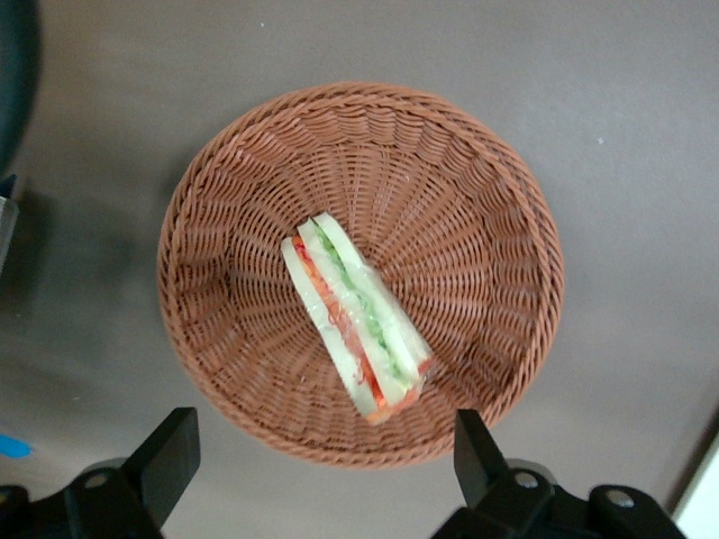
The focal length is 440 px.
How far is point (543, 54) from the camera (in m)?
0.312
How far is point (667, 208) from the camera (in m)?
0.337
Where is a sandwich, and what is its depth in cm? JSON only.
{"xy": [380, 356], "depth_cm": 26.3}
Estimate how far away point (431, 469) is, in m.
0.417
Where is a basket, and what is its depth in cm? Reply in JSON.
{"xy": [435, 199], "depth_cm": 33.1}
